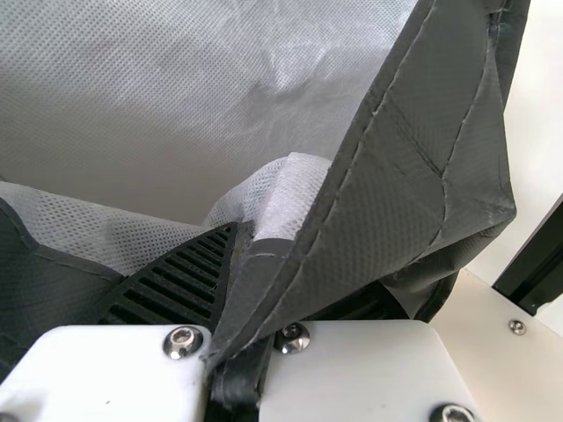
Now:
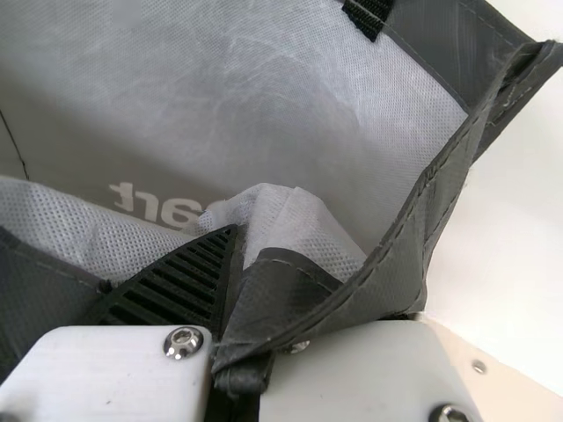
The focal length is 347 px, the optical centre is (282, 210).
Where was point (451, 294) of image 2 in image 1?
out of view
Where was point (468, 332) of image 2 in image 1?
out of view
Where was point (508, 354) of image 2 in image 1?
out of view
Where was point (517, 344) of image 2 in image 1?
out of view
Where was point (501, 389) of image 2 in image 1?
out of view
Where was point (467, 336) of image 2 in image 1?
out of view
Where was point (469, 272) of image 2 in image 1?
out of view
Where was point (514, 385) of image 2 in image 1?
out of view
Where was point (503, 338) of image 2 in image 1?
out of view
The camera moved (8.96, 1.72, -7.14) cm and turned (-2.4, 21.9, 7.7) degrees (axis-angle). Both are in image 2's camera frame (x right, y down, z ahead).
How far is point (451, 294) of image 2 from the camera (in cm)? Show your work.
In image 1: out of view, so can't triangulate
Depth by eye ≈ 35.5 cm
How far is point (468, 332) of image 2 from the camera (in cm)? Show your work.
In image 1: out of view, so can't triangulate
Depth by eye ≈ 38.4 cm
